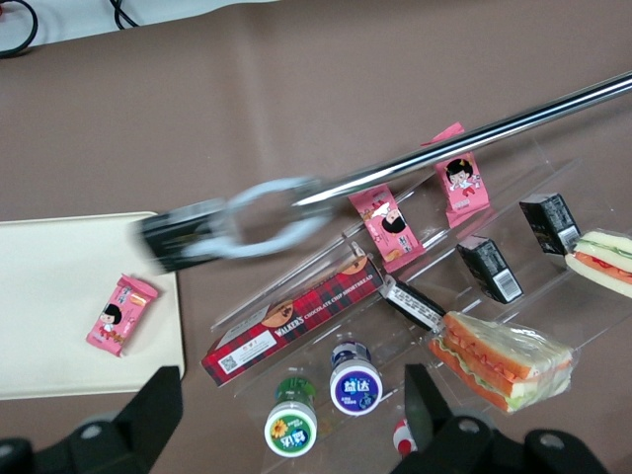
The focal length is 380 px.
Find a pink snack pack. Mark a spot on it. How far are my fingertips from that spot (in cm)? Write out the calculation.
Where the fingertips would meet: at (296, 368), depth ≈ 15.5 cm
Pink snack pack: at (119, 318), depth ≈ 53.2 cm
Forward = object depth - fingertip depth = 53.2 - 15.5 = 37.7 cm
Right of the fingertips ≈ -27.2 cm
Down from the fingertips ≈ 6.1 cm
Total distance = sqrt(forward^2 + right^2 + down^2) = sqrt(37.7^2 + (-27.2)^2 + 6.1^2) = 46.9 cm
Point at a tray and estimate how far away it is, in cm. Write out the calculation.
Pixel: (62, 266)
Edges: (81, 217), (93, 393)
Span in pixels = sqrt((93 - 81)^2 + (393 - 217)^2) = 176 px
Real span ≈ 26.9 cm
Depth = focal length * real span / span in pixels = 380 * 26.9 / 176 = 58.1 cm
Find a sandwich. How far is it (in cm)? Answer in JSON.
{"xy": [510, 364], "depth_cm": 31.0}
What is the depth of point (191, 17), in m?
0.539
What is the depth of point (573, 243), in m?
0.405
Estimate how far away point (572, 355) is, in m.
0.386
